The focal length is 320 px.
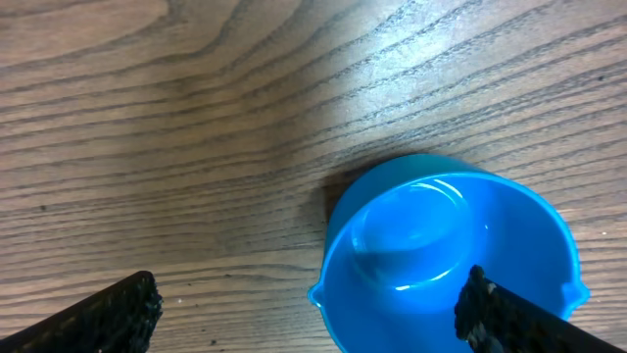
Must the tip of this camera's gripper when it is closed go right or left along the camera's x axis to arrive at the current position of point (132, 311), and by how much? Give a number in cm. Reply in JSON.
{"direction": "left", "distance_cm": 4.6}

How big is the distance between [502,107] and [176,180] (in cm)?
15.0

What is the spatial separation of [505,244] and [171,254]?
0.510ft

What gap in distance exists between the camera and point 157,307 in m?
0.10

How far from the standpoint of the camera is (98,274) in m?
0.17

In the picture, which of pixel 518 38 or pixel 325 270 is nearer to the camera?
pixel 325 270

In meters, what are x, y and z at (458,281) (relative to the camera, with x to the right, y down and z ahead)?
(0.069, 0.050, 0.152)

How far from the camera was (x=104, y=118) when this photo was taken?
5.65 inches

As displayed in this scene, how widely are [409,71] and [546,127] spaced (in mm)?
66

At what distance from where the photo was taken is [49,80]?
140 millimetres

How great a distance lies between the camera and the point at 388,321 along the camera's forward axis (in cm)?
14.2

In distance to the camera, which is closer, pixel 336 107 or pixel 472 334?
pixel 472 334

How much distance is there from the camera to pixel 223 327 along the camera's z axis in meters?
0.17

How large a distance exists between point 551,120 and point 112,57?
0.628 ft

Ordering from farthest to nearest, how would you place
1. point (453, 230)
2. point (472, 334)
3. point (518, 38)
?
point (453, 230) > point (518, 38) > point (472, 334)

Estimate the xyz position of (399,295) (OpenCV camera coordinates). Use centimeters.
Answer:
(4.2, 5.8, 15.6)

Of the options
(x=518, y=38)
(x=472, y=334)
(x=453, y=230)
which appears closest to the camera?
(x=472, y=334)

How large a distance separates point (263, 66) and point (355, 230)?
85mm

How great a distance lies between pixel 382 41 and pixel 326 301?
104 millimetres

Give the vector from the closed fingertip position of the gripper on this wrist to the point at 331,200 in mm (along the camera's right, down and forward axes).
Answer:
(9, -23, 55)

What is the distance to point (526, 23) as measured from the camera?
12.6 centimetres

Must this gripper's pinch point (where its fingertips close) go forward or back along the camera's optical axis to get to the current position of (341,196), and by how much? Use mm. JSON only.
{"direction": "forward", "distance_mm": 54}

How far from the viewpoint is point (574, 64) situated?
130mm

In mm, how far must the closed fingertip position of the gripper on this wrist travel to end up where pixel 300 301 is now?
79

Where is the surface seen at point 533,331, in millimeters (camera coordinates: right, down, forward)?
(46, 33, 67)

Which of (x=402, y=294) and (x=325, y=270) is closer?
(x=325, y=270)

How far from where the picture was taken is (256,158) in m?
0.15
